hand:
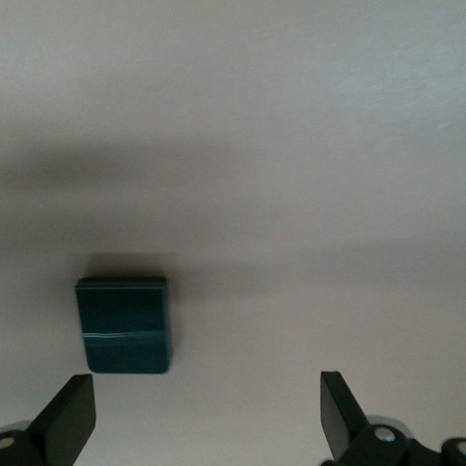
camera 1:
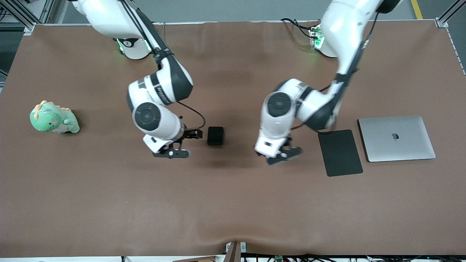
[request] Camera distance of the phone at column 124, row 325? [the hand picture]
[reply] 30.4 centimeters
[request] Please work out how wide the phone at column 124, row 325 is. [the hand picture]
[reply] 7.0 centimeters
